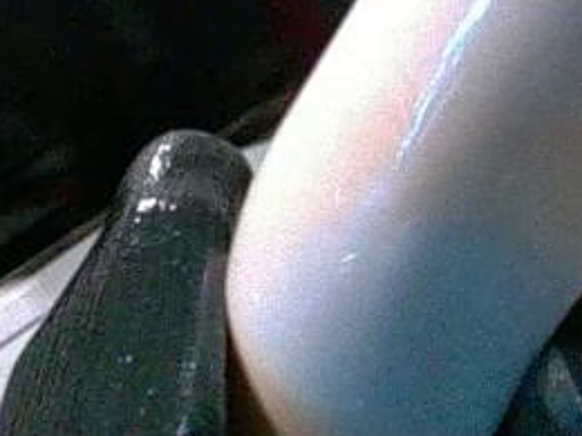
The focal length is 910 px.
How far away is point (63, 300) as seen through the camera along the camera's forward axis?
2.73 inches

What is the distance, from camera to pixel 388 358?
0.063m

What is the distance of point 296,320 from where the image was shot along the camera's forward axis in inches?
2.54

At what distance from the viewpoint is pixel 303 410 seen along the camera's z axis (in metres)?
0.066

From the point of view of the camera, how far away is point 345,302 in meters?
0.063

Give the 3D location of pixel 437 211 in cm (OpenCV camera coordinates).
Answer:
(0.9, -0.1, 6.0)

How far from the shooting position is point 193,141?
0.284ft

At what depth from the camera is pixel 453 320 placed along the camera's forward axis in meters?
0.062

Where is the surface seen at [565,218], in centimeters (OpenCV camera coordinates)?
(1.8, 0.0, 6.0)

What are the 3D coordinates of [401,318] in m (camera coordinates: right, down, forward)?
(0.007, 0.006, 0.062)

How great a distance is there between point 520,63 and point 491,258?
1.3 cm

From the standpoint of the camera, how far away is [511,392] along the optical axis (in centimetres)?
6.4

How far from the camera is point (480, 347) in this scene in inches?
2.47
